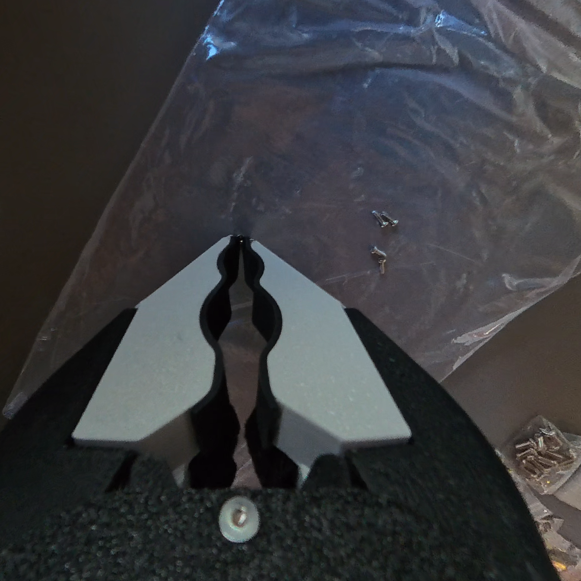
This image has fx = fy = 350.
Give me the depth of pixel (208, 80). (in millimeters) 125
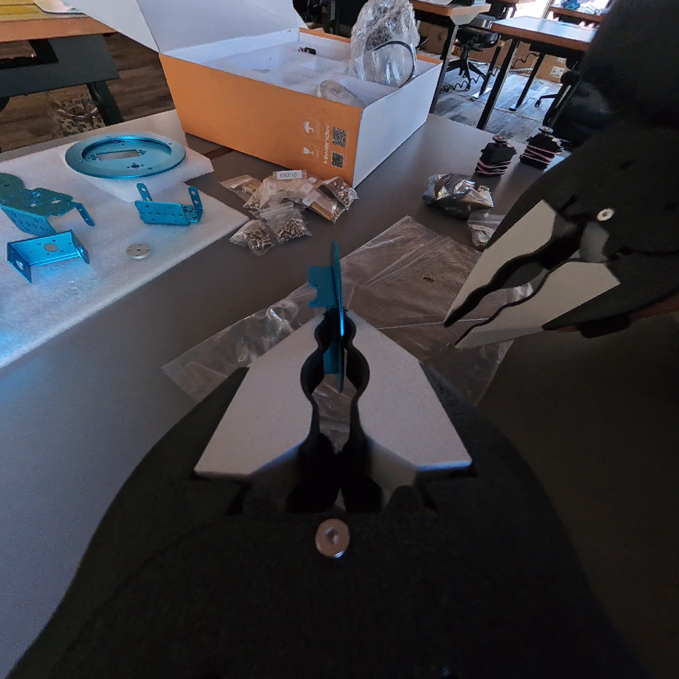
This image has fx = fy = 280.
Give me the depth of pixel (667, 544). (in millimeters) 172
